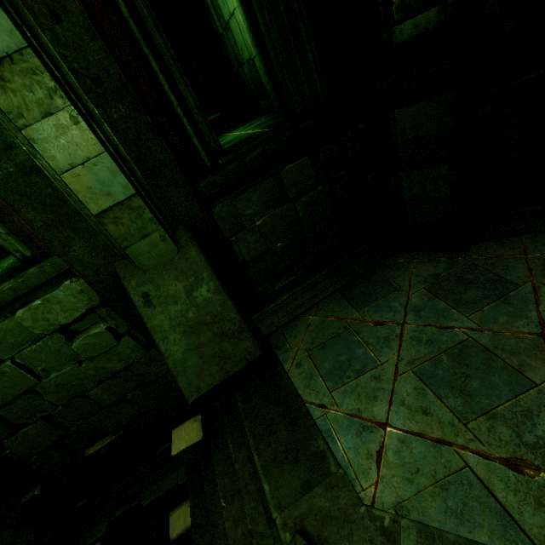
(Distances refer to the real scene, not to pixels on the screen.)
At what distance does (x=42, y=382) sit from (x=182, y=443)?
191 centimetres

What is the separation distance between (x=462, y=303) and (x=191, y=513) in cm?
424

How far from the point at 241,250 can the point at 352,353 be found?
193 cm

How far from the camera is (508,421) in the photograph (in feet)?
7.13

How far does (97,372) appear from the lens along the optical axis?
11.7 feet

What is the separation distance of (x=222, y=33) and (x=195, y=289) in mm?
5655

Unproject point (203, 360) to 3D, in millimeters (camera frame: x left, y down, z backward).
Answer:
(742, 942, -2912)

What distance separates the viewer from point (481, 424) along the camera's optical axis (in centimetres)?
223

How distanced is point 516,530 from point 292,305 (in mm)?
2934

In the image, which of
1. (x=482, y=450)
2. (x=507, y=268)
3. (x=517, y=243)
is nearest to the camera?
(x=482, y=450)

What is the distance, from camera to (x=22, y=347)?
3277 mm

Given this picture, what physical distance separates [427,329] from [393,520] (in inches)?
70.6

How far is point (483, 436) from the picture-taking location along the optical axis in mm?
2168

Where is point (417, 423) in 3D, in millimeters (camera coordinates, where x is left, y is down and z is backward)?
(-1286, 1339, -2414)

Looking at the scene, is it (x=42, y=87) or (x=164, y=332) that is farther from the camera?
(x=164, y=332)

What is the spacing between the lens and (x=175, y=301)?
119 inches

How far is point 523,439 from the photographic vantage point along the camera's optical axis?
2.06 meters

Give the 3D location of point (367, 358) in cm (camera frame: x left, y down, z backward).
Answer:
(-108, 97, -309)

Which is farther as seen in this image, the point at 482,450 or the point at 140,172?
the point at 140,172

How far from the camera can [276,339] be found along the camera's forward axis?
12.8ft

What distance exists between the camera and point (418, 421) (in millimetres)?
2420

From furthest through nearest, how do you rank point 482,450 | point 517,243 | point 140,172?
point 517,243
point 140,172
point 482,450

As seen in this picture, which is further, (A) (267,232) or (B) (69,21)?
(A) (267,232)
